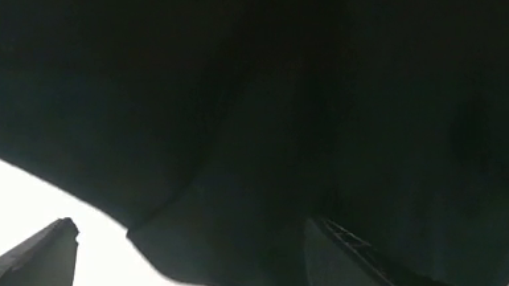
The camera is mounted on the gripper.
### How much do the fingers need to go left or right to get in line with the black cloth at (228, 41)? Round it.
0.01 m to the right

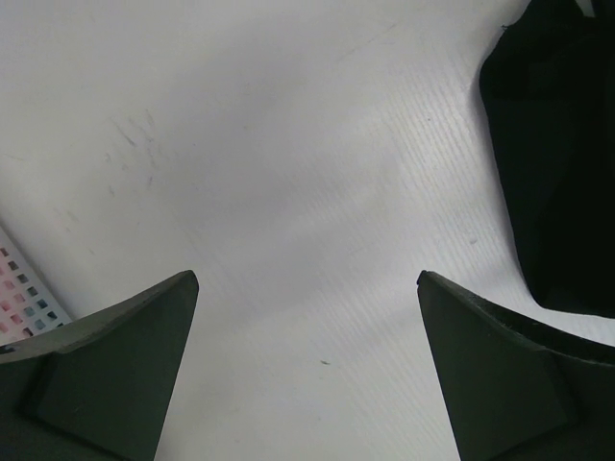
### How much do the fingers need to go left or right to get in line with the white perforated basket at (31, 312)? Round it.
0.18 m to the left

